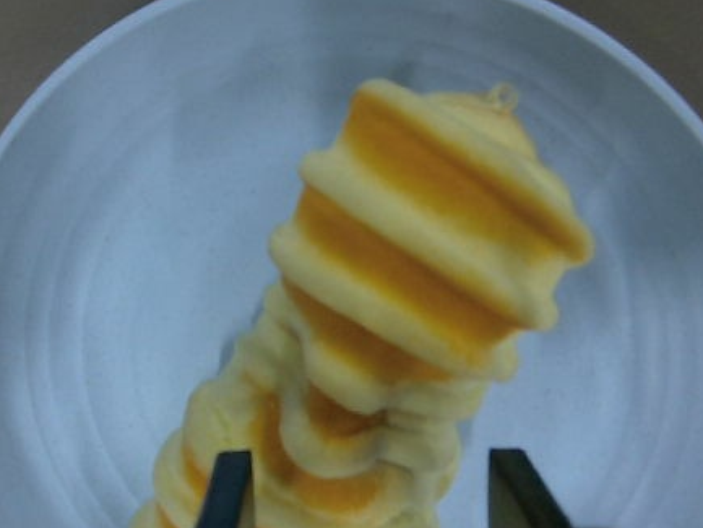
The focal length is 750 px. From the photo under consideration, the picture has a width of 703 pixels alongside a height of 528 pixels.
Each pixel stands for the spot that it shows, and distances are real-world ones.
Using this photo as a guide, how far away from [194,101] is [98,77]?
0.079ft

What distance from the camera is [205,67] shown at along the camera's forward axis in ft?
0.60

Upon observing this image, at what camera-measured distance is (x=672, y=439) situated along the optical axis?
0.670 feet

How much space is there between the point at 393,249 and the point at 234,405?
2.16 inches

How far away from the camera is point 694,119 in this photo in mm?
184

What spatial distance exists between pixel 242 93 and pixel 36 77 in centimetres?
5.4

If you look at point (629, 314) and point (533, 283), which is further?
point (629, 314)

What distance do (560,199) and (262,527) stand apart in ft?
0.31

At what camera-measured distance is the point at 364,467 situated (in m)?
0.17

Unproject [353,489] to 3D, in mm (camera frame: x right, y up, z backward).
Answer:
(0, -49, -167)

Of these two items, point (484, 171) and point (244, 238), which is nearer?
point (484, 171)

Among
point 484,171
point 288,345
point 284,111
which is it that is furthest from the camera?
point 284,111

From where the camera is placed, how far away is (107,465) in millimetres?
211

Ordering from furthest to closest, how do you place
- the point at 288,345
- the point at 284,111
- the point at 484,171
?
the point at 284,111 → the point at 288,345 → the point at 484,171

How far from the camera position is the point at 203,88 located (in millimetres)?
186

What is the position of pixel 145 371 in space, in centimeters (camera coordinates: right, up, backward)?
(-5.7, -3.0, -20.7)

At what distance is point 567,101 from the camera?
0.18 meters

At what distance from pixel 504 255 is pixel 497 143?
0.02 m

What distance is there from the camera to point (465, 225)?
0.489 feet

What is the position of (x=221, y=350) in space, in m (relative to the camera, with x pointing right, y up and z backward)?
(-0.035, -0.023, -0.205)

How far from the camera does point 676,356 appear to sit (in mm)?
199

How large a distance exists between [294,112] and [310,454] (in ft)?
0.27

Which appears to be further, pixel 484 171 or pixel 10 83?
pixel 10 83
